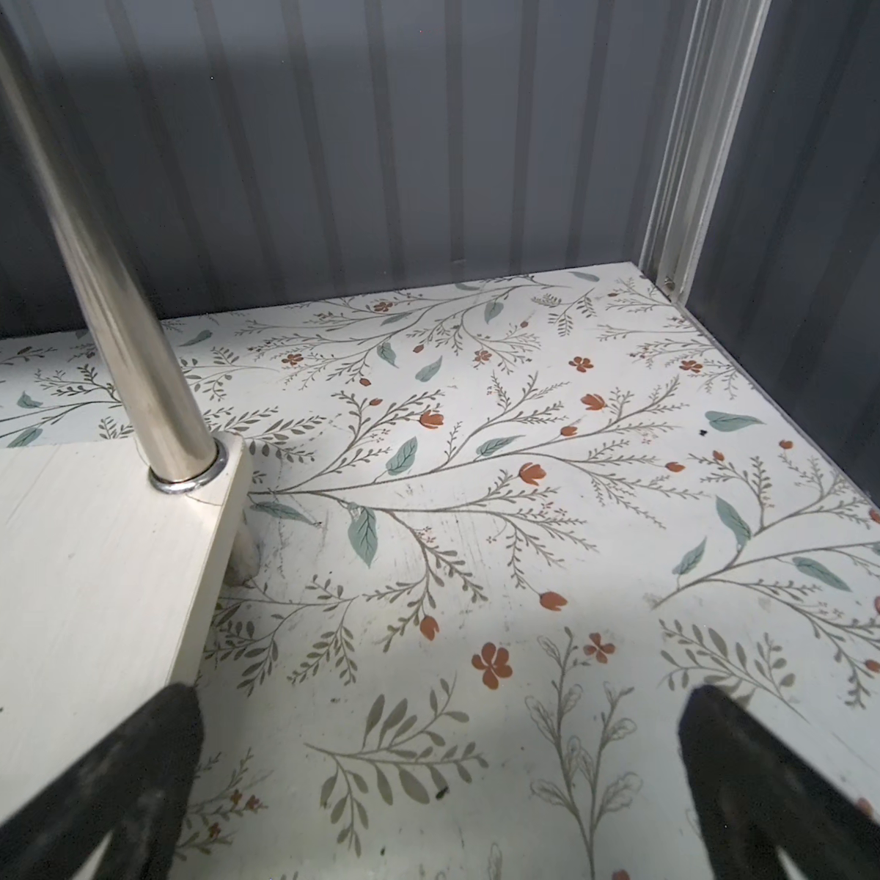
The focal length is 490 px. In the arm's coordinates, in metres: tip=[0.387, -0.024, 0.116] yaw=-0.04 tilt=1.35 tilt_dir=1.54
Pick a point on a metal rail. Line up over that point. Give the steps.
Metal rail: at (185, 456)
Spot straight below the gripper: (446, 859)
Offset right in the image ~ -0.097 m
Offset up in the image ~ 0.101 m
Image right, in the arm's axes = (cos(yaw), sin(yaw)) = (cos(-0.04), sin(-0.04)) = (0.999, -0.040)
Image up, in the arm's axes = (-sin(yaw), cos(yaw)) = (0.040, 0.999)
Move = offset right * image right + offset up * image up = -0.097 * (0.999, -0.040) + 0.101 * (0.040, 0.999) = (-0.093, 0.105) m
New position = tip + move = (0.387, -0.024) + (-0.093, 0.105) = (0.294, 0.081) m
Length of the move = sqrt((-0.093)**2 + 0.105**2) = 0.140 m
Lined up to begin with (within 0.02 m)? 0.140 >= 0.02, so no
